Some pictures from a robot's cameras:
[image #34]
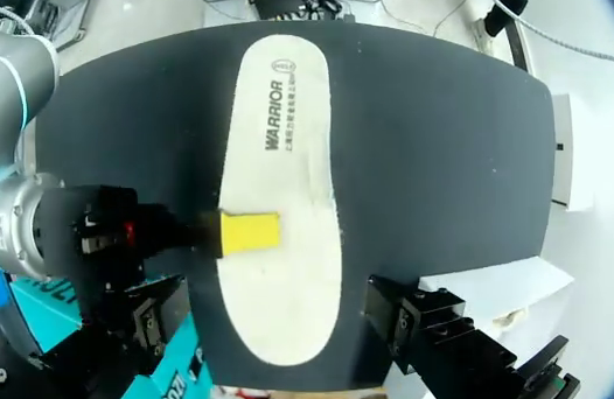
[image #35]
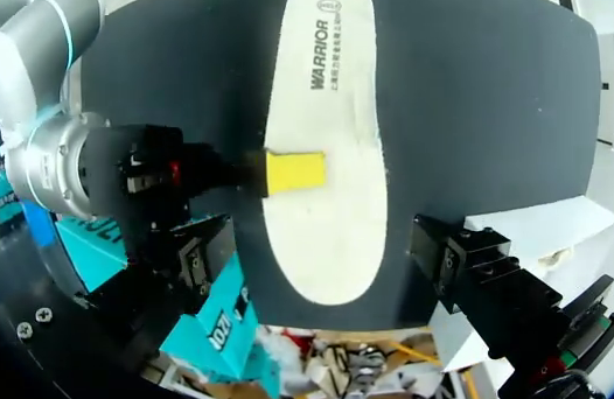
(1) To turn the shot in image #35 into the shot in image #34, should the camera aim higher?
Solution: yes
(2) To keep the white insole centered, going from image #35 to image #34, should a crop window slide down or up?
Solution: down
